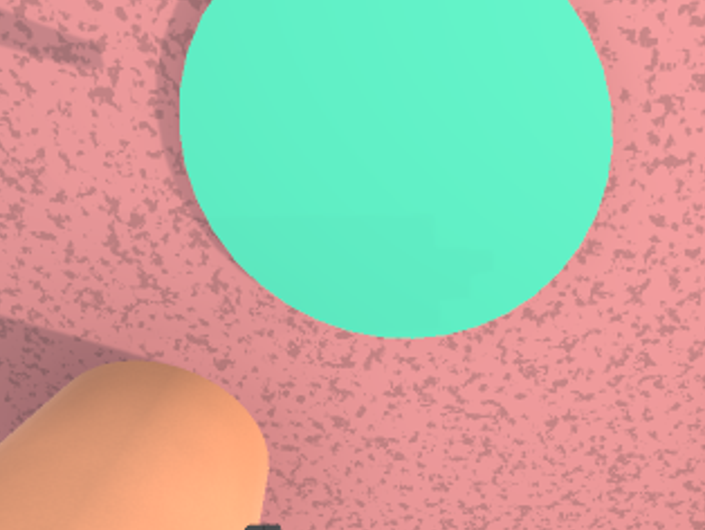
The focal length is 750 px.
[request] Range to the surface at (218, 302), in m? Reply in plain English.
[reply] It's 0.183m away.
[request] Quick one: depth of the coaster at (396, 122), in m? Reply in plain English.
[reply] Around 0.154m.
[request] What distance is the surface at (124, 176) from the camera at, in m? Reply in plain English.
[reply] The depth is 0.173m.
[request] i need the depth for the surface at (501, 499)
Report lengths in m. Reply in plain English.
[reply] Close to 0.198m.
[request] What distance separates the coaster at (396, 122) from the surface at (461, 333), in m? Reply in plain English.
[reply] Roughly 0.053m.
